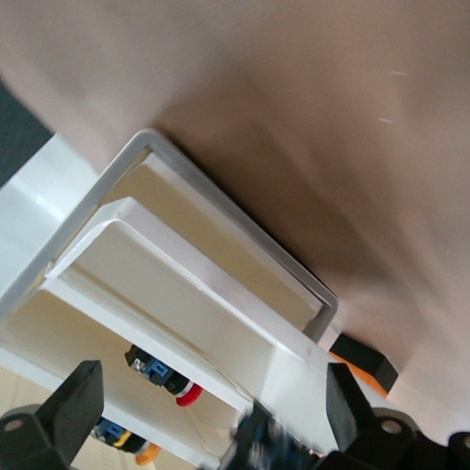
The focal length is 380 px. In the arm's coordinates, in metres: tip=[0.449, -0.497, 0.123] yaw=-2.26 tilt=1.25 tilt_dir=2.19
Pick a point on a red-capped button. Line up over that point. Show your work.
Red-capped button: at (178, 394)
Going straight down, the gripper lands at: (369, 166)
Offset right in the picture ≈ -0.028 m
Offset up in the picture ≈ -0.220 m
Picture right, in the arm's axes = (cos(yaw), sin(yaw)) = (cos(-2.26), sin(-2.26)) = (-0.636, -0.772)
Picture up, in the arm's axes = (-sin(yaw), cos(yaw)) = (0.772, -0.636)
Move = offset right × picture right + offset up × picture up = -0.028 × (-0.636, -0.772) + (-0.220) × (0.772, -0.636) = (-0.152, 0.162) m
New position = tip + move = (0.449, -0.497) + (-0.152, 0.162) = (0.297, -0.335) m
Distance to move = √((-0.152)² + 0.162²) = 0.222 m
Lined up before the move (within 0.02 m)? 0.222 ≥ 0.02, so no
